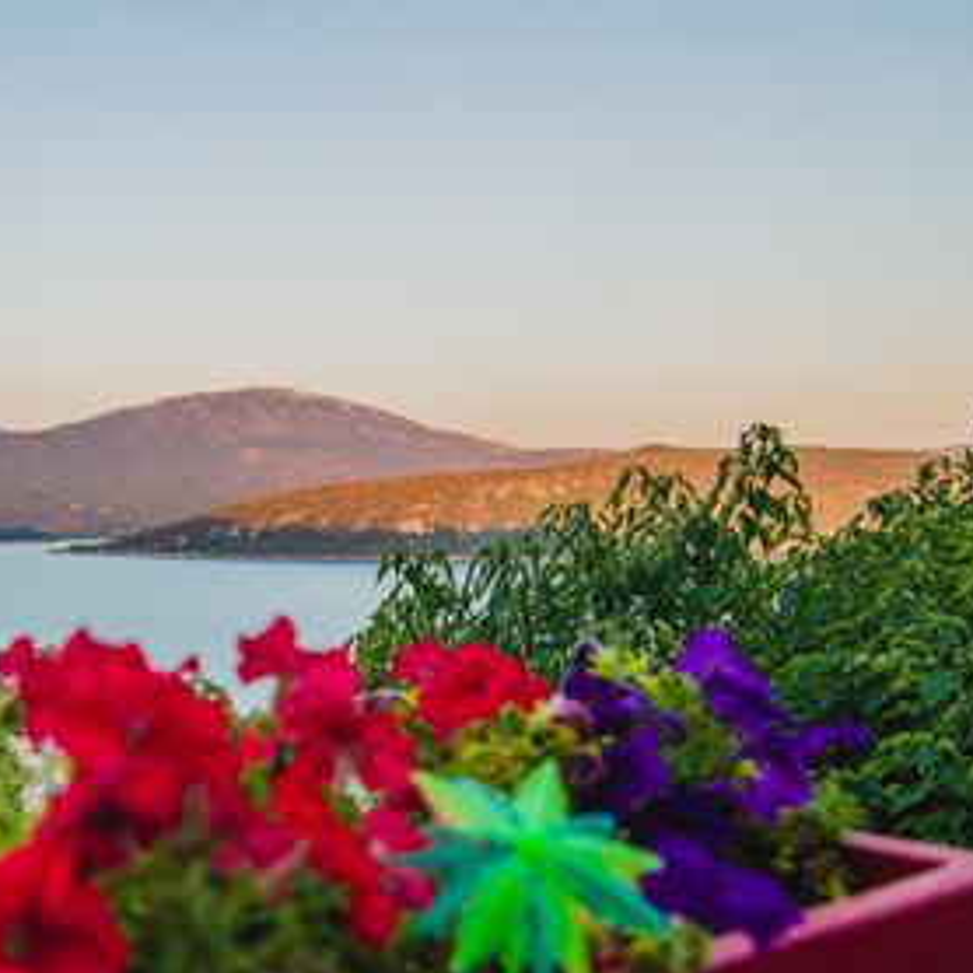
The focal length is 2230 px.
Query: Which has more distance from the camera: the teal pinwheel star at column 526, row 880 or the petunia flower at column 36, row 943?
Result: The teal pinwheel star
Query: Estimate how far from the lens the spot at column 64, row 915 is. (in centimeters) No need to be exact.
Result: ~68 centimetres
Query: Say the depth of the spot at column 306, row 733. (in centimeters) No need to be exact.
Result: ~86 centimetres
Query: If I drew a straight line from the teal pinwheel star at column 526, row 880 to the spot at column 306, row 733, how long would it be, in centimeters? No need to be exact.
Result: ~10 centimetres
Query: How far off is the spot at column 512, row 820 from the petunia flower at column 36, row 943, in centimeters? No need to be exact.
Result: ~23 centimetres
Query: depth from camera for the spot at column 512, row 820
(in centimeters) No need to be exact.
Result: ~85 centimetres
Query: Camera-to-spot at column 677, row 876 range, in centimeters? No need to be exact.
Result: ~91 centimetres
